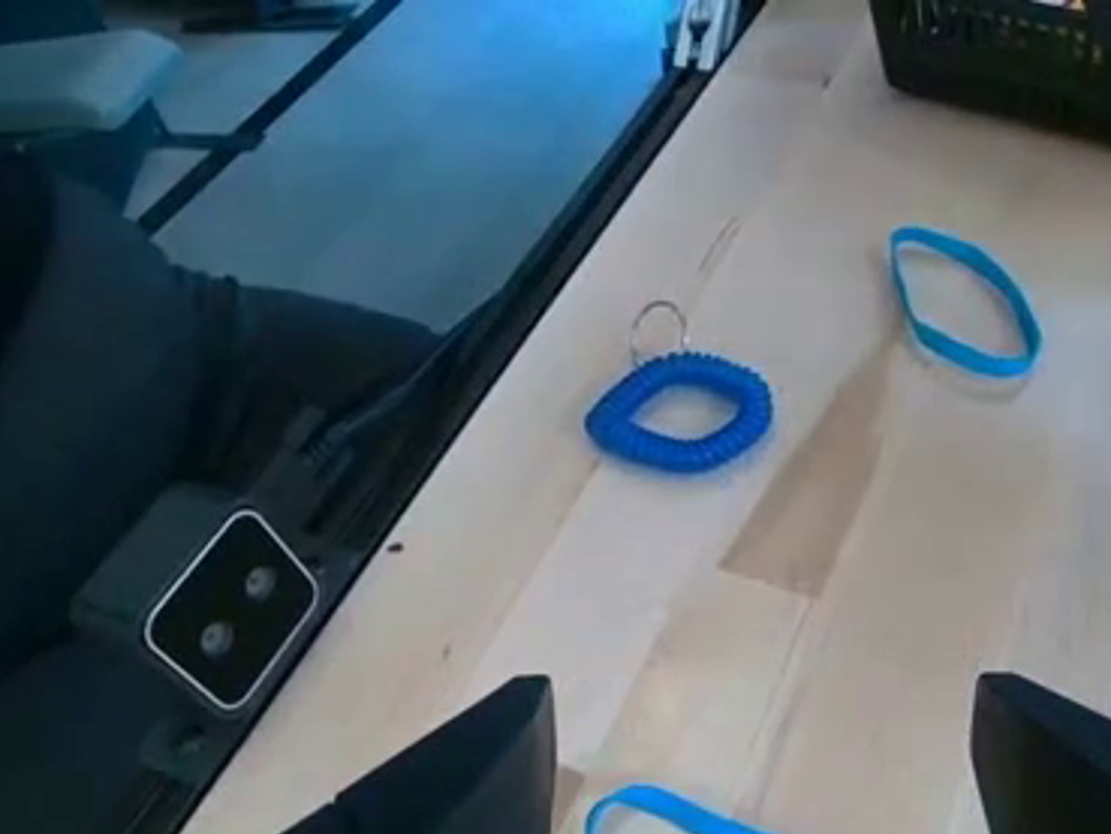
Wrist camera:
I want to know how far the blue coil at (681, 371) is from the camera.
roughly 320 mm
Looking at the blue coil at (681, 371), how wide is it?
roughly 58 mm
